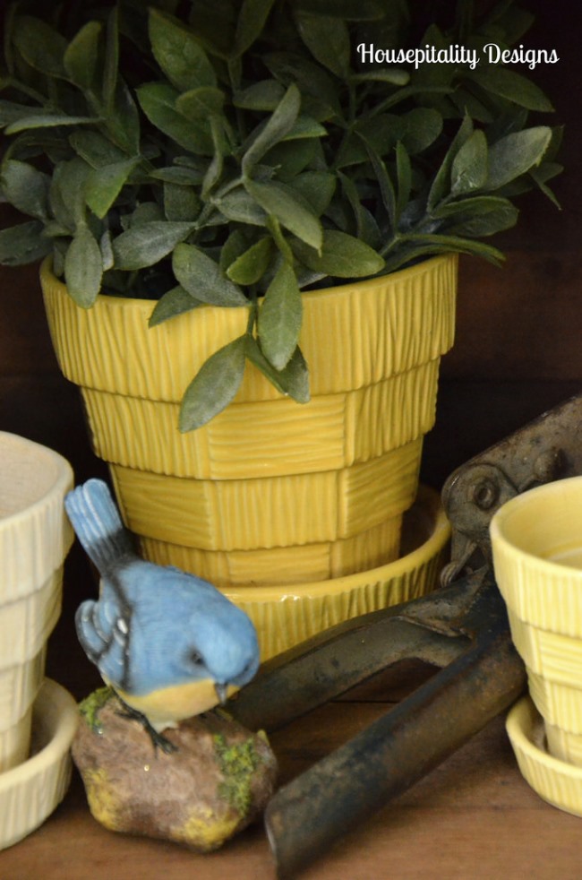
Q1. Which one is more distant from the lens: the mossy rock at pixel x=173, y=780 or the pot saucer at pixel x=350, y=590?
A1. pot saucer

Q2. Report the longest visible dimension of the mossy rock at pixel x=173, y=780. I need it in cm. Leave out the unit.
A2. 5.6

